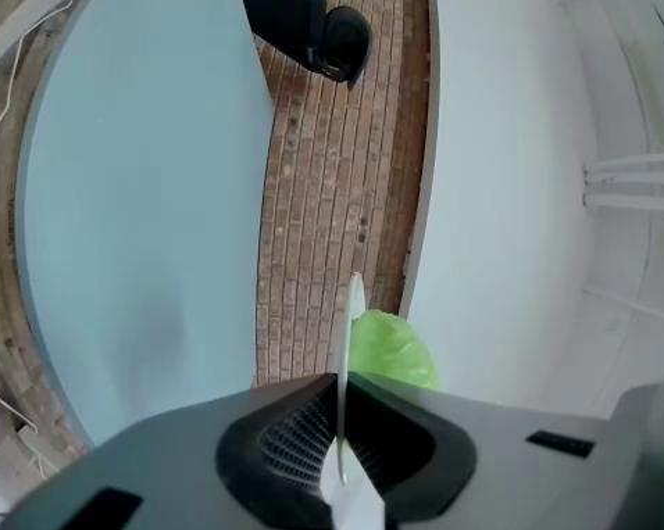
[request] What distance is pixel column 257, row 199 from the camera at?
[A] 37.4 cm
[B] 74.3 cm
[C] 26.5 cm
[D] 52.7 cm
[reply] [B] 74.3 cm
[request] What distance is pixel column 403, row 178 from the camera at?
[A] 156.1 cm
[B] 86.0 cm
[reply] [B] 86.0 cm
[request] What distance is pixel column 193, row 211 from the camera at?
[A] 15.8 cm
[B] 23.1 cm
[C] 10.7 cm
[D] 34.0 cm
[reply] [D] 34.0 cm
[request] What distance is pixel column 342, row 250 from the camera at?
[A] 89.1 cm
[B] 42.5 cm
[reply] [A] 89.1 cm
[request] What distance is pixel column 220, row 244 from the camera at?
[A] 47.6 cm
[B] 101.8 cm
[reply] [A] 47.6 cm
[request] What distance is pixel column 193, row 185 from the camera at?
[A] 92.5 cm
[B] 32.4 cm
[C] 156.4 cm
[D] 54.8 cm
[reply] [B] 32.4 cm
